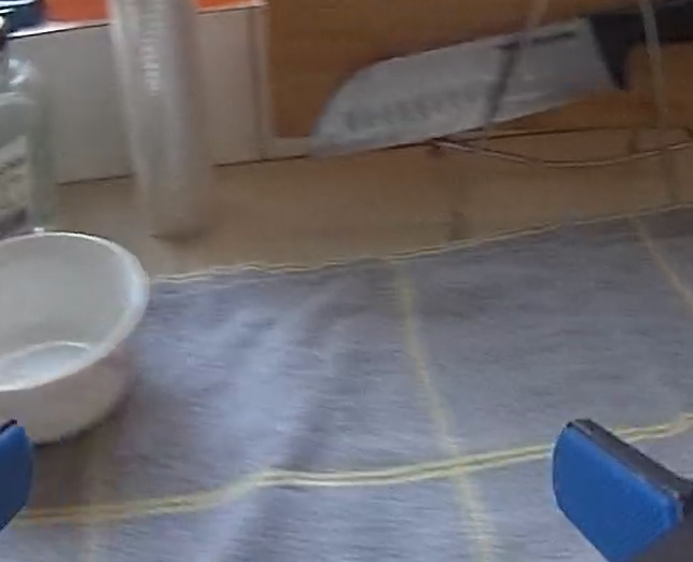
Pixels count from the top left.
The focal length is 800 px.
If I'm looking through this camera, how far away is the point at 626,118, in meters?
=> 0.447
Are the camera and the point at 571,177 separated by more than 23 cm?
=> Yes
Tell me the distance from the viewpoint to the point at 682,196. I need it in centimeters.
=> 48.6
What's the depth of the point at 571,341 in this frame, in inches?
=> 14.8
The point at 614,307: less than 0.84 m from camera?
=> Yes
